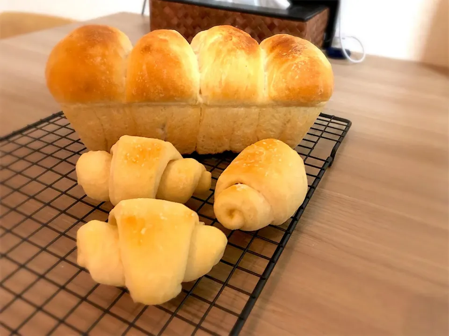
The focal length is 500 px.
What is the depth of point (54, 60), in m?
0.391
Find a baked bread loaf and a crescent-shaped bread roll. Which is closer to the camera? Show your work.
Baked bread loaf: pixel (188, 88), depth ≈ 39.3 cm
Crescent-shaped bread roll: pixel (149, 249), depth ≈ 30.3 cm
Comparison: 30.3 < 39.3
Answer: crescent-shaped bread roll
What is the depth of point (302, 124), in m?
0.426
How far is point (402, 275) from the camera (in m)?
0.347
